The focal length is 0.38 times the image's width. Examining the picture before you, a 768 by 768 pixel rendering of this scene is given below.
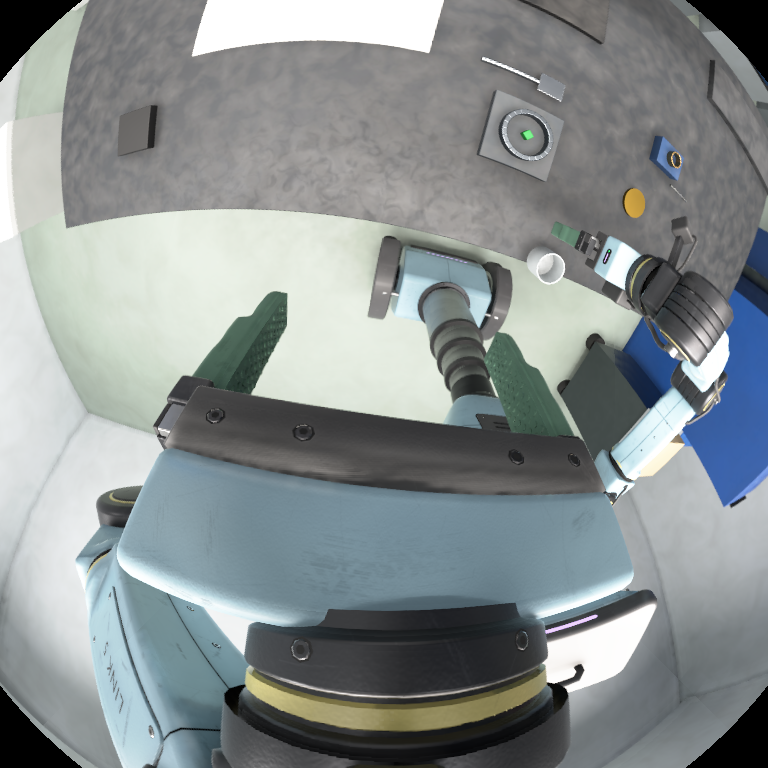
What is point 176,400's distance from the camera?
0.07m

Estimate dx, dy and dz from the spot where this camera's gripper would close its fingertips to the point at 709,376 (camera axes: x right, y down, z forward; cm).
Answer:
(41.5, 2.0, 6.1)

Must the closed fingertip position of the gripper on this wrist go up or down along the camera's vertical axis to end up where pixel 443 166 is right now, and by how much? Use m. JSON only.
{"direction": "up", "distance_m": 0.356}

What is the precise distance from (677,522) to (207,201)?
4.50 meters

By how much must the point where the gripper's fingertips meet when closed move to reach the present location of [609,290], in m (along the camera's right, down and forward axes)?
(0.268, -0.083, 0.121)

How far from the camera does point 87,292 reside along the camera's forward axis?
49.56 inches

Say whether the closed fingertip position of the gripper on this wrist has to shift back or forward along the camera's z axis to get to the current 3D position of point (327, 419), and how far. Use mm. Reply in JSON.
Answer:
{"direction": "back", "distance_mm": 86}

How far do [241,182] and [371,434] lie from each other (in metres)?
0.60

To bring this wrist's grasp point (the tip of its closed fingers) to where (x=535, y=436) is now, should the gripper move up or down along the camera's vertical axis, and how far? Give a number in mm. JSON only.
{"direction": "down", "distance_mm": 44}

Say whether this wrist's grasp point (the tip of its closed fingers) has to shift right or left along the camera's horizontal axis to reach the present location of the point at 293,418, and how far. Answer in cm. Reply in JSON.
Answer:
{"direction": "left", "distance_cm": 2.4}

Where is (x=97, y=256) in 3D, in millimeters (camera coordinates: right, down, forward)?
(-1835, -816, 1111)

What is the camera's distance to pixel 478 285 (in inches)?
40.46

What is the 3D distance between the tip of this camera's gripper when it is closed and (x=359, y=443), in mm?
99

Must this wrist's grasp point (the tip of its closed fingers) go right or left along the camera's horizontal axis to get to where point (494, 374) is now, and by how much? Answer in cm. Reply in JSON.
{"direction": "right", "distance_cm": 5.3}

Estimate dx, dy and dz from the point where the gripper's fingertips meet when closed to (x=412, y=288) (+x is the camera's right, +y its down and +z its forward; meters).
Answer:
(0.096, -0.308, 0.852)

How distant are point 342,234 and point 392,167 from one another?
860mm

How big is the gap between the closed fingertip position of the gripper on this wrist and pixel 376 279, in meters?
0.92

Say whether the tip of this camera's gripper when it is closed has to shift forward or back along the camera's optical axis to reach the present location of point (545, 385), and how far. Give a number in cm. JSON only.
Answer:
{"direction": "back", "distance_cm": 3.2}

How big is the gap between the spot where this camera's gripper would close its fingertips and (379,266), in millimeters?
919

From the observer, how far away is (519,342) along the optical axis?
5.138 feet
